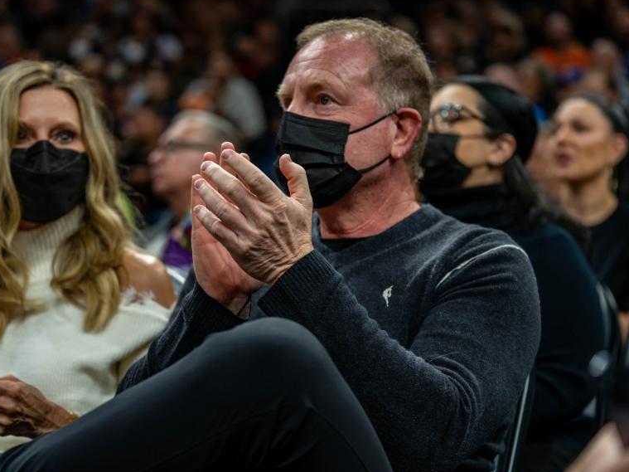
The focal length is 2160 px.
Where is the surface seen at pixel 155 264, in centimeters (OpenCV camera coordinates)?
(-44, 8, 596)

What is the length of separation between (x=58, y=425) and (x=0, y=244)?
739 millimetres

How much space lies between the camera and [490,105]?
23.6 ft

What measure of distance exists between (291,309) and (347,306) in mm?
113

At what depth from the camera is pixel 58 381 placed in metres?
5.49

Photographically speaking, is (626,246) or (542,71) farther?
(542,71)

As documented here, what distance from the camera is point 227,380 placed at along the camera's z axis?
3.59 metres

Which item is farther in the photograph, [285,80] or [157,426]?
[285,80]

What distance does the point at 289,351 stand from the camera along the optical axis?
11.8ft

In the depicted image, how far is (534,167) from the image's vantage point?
35.1 feet

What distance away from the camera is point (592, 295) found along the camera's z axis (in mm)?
6230

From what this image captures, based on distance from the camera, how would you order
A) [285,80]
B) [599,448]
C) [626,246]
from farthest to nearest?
[626,246], [285,80], [599,448]

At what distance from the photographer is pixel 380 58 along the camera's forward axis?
5.22 m

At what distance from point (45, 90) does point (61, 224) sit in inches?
15.5

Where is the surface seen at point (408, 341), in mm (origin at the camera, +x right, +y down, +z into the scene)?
(205, 228, 4698)

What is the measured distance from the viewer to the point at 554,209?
7.45 meters

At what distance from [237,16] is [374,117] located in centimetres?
1803

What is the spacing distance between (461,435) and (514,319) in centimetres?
43

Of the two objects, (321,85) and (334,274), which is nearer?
(334,274)

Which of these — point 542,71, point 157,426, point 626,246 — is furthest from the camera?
point 542,71

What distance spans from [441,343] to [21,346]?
1555 mm

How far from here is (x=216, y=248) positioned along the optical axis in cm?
459

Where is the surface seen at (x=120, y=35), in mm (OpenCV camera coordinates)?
(-1969, -2037, 21966)
